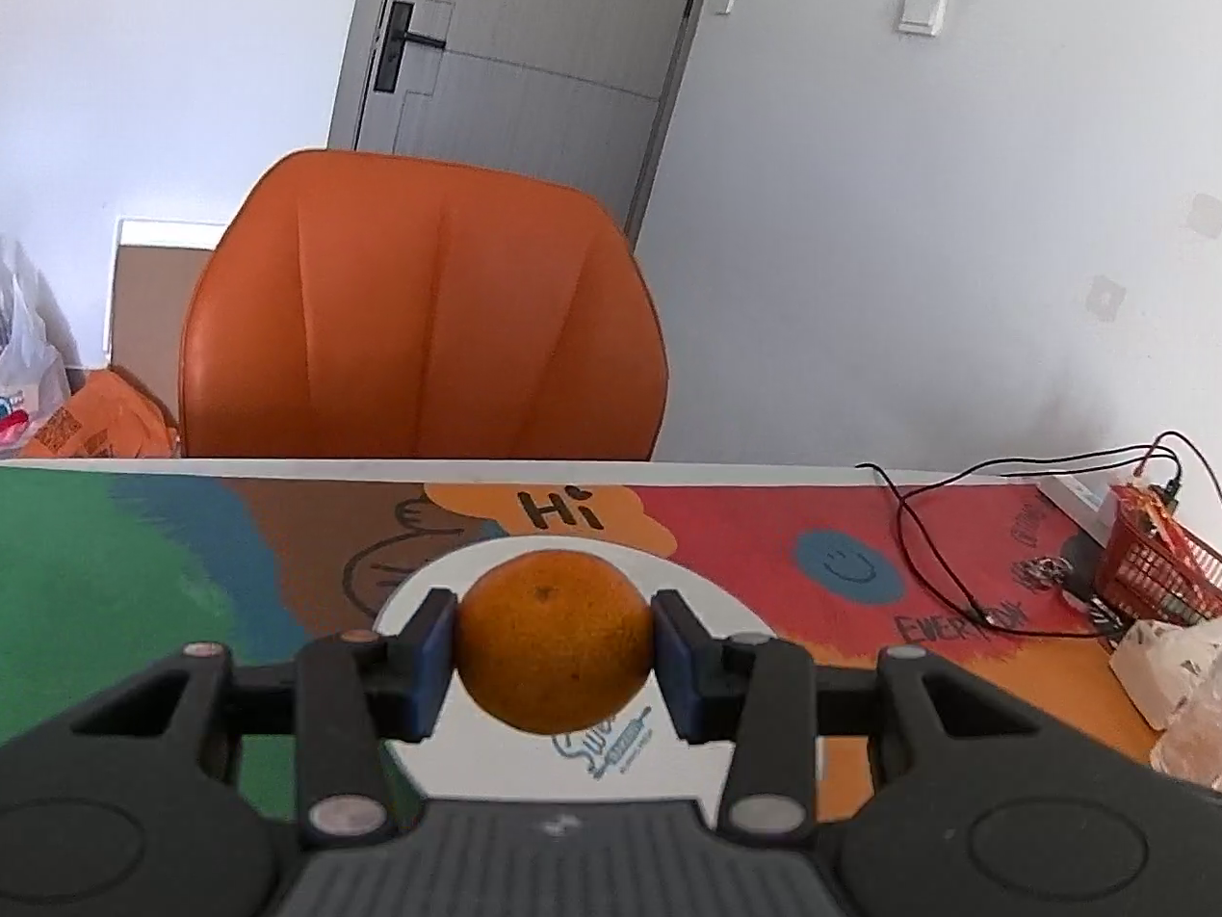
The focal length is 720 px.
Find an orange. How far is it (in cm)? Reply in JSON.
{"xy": [553, 647], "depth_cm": 12.8}
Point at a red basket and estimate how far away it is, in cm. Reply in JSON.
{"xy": [1141, 578], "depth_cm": 49.8}
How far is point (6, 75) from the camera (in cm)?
116.5
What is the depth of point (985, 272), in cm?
94.3
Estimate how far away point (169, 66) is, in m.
1.339
